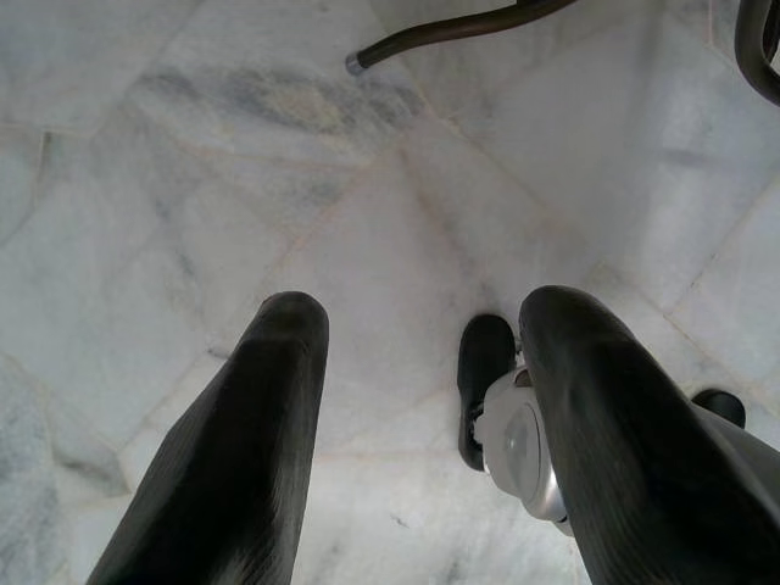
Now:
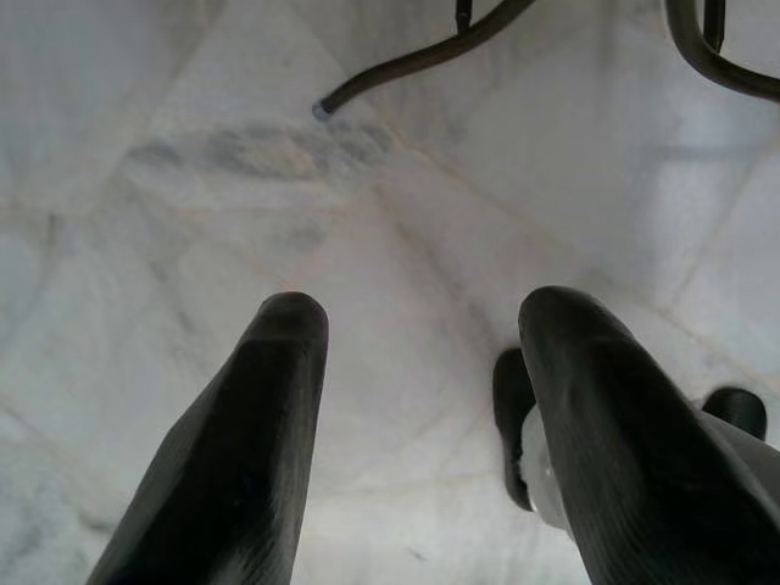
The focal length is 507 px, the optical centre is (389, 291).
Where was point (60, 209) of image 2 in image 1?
[58, 128]
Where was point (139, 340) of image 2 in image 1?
[134, 278]
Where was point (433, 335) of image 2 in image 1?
[441, 309]
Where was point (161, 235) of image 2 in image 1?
[168, 172]
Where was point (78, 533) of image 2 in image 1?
[51, 469]
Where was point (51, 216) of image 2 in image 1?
[48, 136]
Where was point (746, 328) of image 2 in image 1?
[739, 337]
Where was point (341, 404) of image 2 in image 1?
[340, 366]
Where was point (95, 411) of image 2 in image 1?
[79, 346]
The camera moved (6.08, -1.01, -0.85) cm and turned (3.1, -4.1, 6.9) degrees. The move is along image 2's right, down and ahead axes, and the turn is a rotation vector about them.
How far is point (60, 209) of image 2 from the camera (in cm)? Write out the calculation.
Same point in image 1: (58, 128)
Lens distortion: small
With the camera's turn undone = (58, 128) rotated by (-3.1, 4.1, -6.9) degrees = (97, 200)
Parallax in x = 97 − 60 = 37 px
Pixels from centre = 97 − 389 = -292 px
Depth = (focal length × move right − pixels from centre × move ahead) ÷ parallax = (507 × 6.08 − (-292) × (-0.85)) ÷ 37 = (3082.56 − 248.2) ÷ 37 = 2834.36 ÷ 37 = 76.6 cm
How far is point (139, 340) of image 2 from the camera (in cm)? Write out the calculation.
Same point in image 1: (134, 278)
Lens distortion: small
With the camera's turn undone = (134, 278) rotated by (-3.1, 4.1, -6.9) degrees = (179, 333)
Parallax in x = 179 − 139 = 40 px
Pixels from centre = 179 − 389 = -210 px
Depth = (focal length × move right − pixels from centre × move ahead) ÷ parallax = (507 × 6.08 − (-210) × (-0.85)) ÷ 40 = (3082.56 − 178.5) ÷ 40 = 2904.06 ÷ 40 = 72.6 cm
